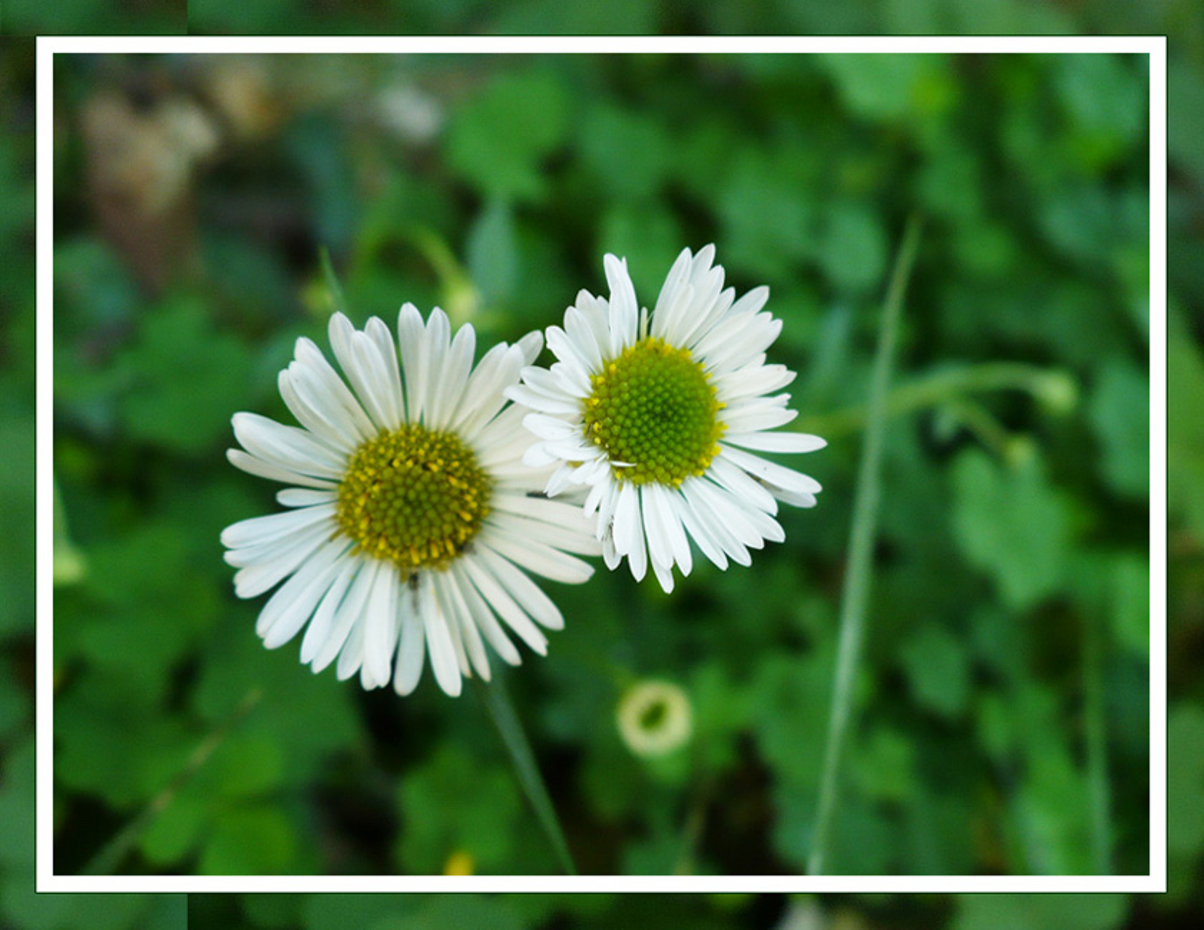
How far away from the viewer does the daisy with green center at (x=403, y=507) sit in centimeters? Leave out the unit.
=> 6.8
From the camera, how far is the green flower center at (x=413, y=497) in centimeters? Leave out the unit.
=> 6.8
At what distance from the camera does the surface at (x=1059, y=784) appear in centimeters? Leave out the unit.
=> 9.9
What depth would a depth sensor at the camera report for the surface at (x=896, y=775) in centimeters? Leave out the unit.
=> 9.9
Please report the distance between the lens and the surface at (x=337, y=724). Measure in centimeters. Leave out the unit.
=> 9.3
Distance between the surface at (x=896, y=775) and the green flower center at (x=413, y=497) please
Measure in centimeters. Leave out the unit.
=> 5.2
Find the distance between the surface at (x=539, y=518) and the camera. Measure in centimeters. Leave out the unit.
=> 6.8
